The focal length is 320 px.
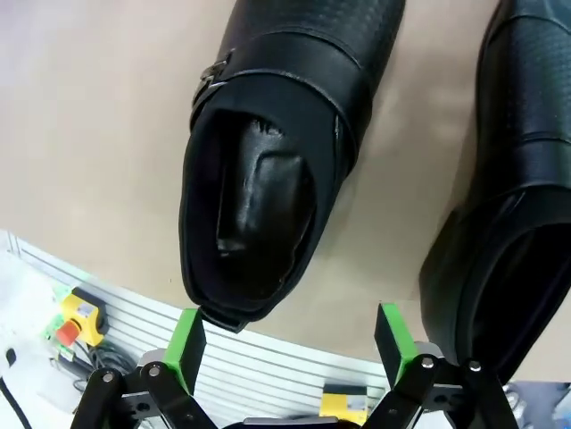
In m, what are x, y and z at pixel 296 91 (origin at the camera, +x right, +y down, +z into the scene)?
(0.004, -0.043, 0.102)

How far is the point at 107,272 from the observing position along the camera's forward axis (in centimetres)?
28.9

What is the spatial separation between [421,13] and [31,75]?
0.328 metres

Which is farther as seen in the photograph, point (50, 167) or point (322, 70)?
point (50, 167)

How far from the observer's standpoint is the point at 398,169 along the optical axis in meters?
0.196

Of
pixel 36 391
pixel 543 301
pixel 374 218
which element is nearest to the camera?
pixel 543 301

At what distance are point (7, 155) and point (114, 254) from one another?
0.183 metres

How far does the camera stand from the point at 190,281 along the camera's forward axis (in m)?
0.150

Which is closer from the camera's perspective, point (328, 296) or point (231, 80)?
point (231, 80)

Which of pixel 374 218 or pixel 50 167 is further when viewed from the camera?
pixel 50 167

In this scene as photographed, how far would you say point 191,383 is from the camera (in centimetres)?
10.5

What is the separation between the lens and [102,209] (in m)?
0.258

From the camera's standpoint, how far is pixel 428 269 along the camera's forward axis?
203 mm

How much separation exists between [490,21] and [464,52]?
30mm

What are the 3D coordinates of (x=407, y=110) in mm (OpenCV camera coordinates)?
(75, -67, 180)

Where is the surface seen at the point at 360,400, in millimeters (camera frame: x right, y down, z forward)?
(120, 282, 444)

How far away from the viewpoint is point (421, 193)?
7.84 inches

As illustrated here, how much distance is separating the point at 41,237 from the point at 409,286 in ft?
1.239

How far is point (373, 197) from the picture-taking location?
0.207 m

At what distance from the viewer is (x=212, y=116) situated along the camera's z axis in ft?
0.373

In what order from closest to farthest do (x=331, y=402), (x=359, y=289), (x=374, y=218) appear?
(x=374, y=218), (x=359, y=289), (x=331, y=402)

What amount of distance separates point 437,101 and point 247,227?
5.35 inches

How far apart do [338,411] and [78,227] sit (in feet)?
1.423
